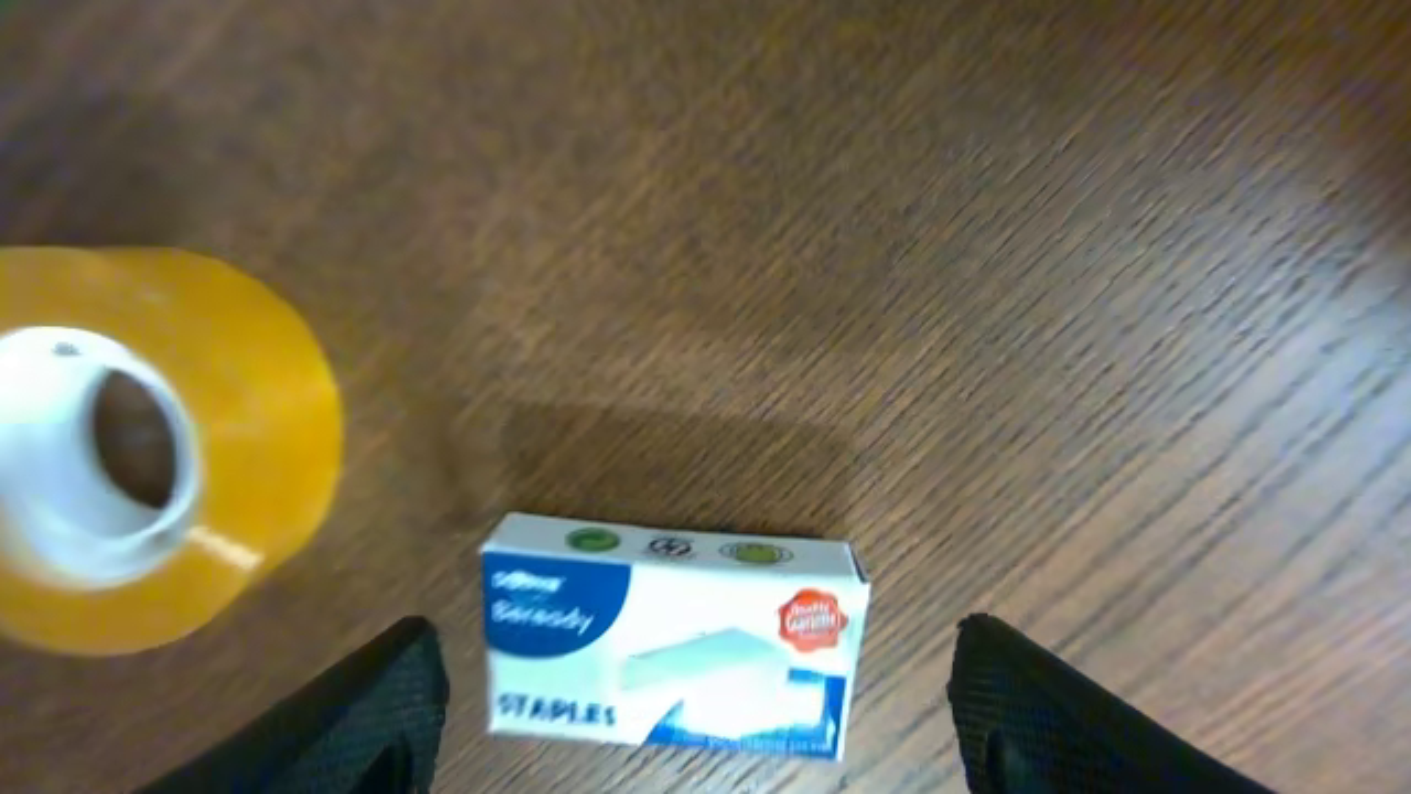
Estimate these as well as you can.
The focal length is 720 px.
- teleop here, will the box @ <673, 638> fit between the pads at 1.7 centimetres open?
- No
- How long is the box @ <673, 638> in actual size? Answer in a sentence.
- Measured end to end, the box @ <673, 638> is approximately 5.1 centimetres.
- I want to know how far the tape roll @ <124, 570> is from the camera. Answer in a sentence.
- From where the picture was taken, the tape roll @ <124, 570> is about 9.7 centimetres away.
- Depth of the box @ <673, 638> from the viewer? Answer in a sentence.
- Along the camera's viewing axis, the box @ <673, 638> is 9.6 centimetres out.
